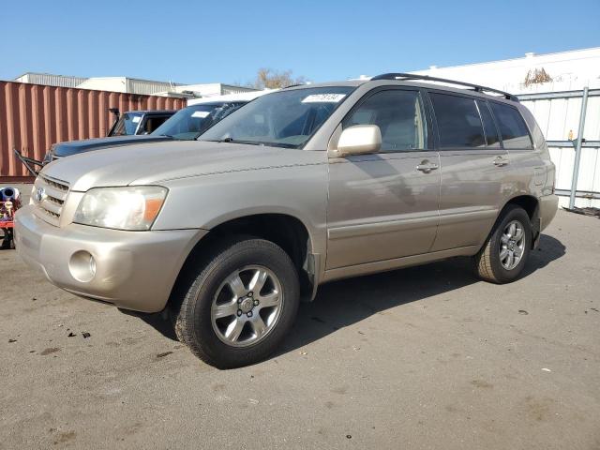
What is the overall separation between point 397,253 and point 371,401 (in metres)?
1.42

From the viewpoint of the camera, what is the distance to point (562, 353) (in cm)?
353

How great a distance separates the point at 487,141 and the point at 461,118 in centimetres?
38

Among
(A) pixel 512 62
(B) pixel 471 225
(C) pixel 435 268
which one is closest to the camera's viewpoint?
(B) pixel 471 225

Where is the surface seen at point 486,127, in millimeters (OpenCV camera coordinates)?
(1729, -910, 4801)

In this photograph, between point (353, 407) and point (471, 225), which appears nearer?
point (353, 407)

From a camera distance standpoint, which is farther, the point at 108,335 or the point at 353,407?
the point at 108,335

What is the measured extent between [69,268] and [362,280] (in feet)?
9.76

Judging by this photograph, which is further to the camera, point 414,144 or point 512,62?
point 512,62

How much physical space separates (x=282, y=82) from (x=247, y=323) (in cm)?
5413

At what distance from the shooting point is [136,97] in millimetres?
15023

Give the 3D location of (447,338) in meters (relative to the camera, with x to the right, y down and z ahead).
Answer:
(1.06, 0.82, 3.71)

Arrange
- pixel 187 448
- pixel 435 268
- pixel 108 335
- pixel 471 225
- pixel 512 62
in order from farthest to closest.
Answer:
pixel 512 62
pixel 435 268
pixel 471 225
pixel 108 335
pixel 187 448

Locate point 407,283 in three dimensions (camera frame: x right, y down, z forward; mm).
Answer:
(1049, 573, 5051)

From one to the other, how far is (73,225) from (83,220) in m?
0.08

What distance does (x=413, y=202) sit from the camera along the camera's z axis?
3.93 metres

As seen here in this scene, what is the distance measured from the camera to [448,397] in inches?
114

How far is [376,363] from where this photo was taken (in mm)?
3291

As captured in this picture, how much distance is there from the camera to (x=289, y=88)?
15.0 ft

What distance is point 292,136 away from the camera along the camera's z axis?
3.63 meters

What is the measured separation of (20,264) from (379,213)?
381cm

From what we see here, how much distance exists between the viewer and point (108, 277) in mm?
2682

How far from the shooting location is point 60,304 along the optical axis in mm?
4164
